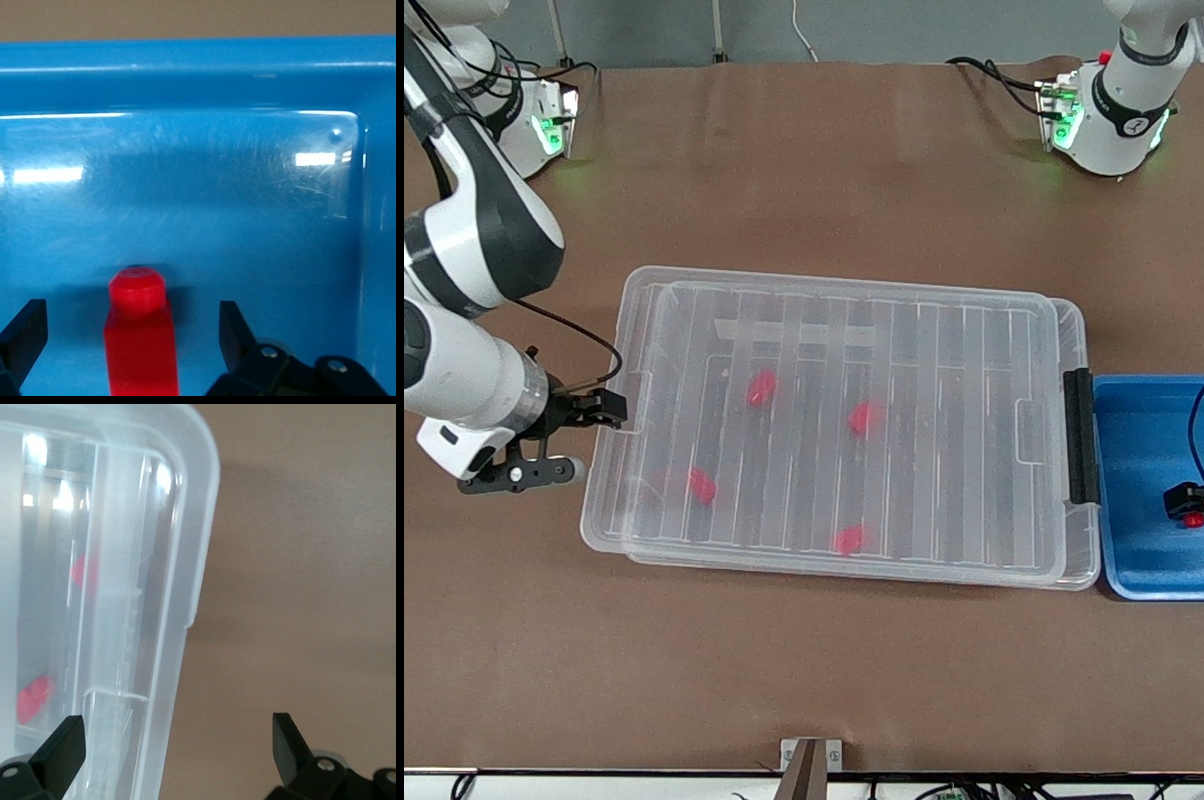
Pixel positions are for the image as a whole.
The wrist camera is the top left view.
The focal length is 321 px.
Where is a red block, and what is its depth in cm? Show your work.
Location: (140, 329)
Opposite edges: (104, 336), (173, 330)
Size in pixels = sqrt((173 - 104)^2 + (336 - 330)^2) = 69 px
Real size ≈ 3.1 cm
Distance = focal length * real size / size in pixels = 321 * 3.1 / 69 = 14.4 cm
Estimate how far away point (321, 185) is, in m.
0.164
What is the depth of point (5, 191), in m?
0.163
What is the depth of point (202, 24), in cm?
15.8
